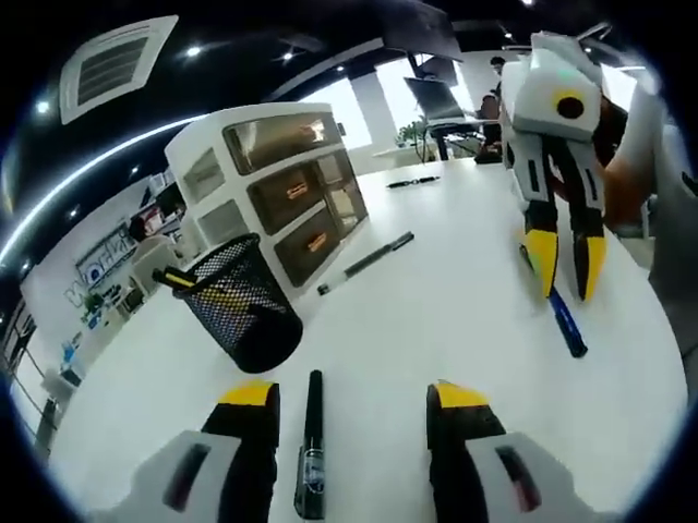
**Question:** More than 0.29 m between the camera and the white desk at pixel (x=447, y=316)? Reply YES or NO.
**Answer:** NO.

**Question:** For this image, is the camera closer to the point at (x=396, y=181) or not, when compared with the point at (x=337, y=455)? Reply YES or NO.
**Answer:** NO.

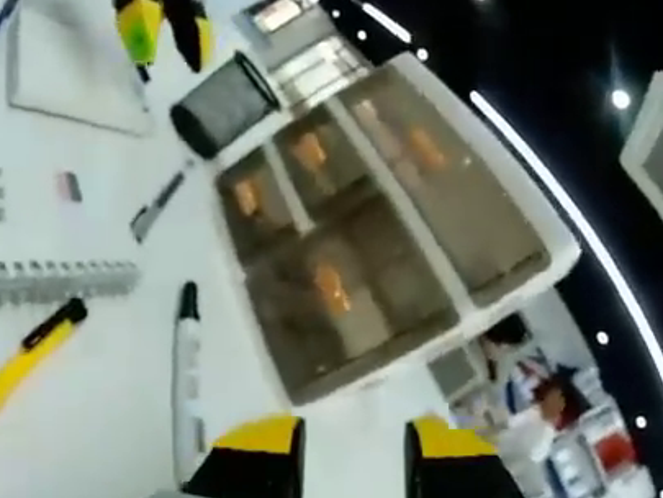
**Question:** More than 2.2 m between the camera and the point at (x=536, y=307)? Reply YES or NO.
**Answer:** YES.

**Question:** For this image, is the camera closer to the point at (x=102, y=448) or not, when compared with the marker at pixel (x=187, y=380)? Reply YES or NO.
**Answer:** YES.

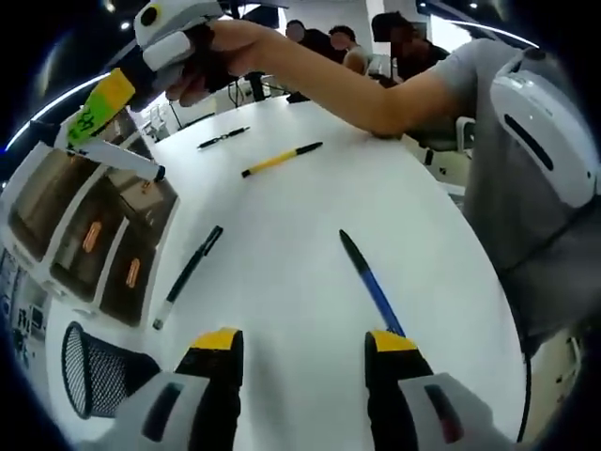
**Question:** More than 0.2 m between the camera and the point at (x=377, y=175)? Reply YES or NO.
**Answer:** YES.

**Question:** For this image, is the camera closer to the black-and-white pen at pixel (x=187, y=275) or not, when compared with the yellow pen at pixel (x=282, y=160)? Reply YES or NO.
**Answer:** YES.

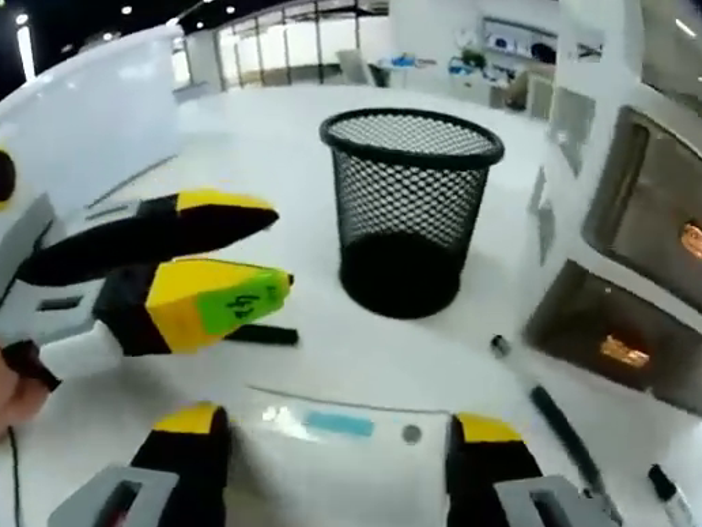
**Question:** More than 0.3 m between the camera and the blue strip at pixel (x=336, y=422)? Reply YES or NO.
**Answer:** NO.

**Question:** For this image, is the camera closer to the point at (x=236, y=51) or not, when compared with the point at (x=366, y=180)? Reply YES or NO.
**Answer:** NO.

